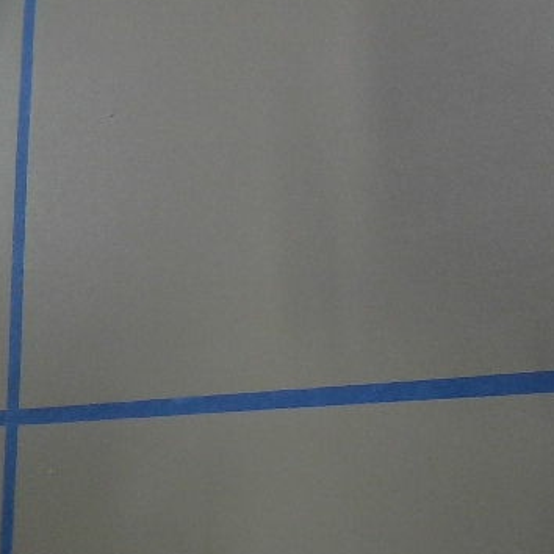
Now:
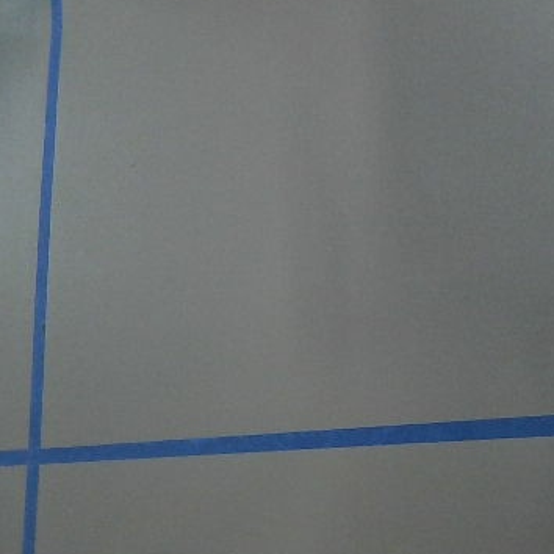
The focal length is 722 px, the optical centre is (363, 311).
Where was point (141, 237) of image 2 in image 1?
[121, 190]
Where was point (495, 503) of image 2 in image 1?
[486, 461]
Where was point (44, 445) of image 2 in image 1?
[23, 405]
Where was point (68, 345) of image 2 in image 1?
[46, 302]
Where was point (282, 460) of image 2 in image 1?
[267, 420]
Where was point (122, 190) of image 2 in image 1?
[101, 141]
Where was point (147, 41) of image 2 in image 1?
out of view
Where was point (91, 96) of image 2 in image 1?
[68, 43]
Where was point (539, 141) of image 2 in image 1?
[535, 86]
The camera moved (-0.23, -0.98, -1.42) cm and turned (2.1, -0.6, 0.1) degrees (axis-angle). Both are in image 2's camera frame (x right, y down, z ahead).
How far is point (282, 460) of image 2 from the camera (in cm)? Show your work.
In image 1: (267, 420)
Lens distortion: small
Without the rotation = (267, 420) rotated by (-2.1, 0.6, -0.1) degrees = (274, 447)
Parallax in y = 447 - 460 = -13 px
Pixels from centre = 447 - 311 = 136 px
Depth = (focal length · move down - pixels from centre · move ahead) / parallax = (722 · (-0.98) - 136 · (-1.42)) / (-13) = (-707.56 - (-193.12)) / (-13) = -514.44 / (-13) = 39.6 cm
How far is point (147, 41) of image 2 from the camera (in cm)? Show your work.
In image 1: out of view, so can't triangulate
Estimated depth ≈ 49.4 cm
